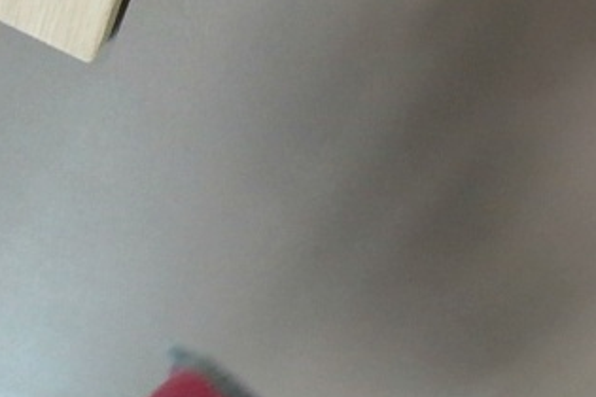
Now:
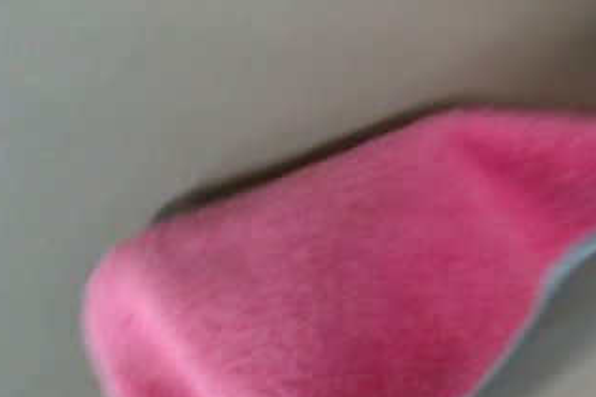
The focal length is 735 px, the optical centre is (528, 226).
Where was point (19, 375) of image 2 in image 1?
[305, 142]
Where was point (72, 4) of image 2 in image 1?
out of view
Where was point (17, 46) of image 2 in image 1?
out of view
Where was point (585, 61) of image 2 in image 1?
out of view
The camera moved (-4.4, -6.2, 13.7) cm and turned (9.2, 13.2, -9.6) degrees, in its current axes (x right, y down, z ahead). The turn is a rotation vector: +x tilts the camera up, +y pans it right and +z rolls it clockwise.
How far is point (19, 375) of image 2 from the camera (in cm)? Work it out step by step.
Same point in image 1: (305, 142)
Lens distortion: too large to triangulate
Depth by eye: about 24.1 cm
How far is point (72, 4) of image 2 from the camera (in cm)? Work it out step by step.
Same point in image 1: out of view, so can't triangulate
Depth by eye: about 16.7 cm
